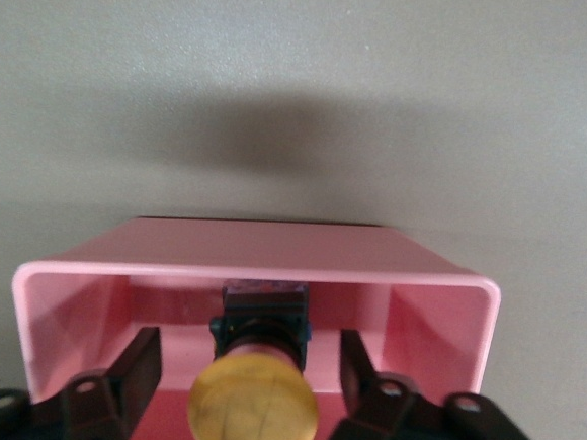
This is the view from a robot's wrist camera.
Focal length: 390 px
The distance separating the yellow button from the fingertips is 2.2 inches.
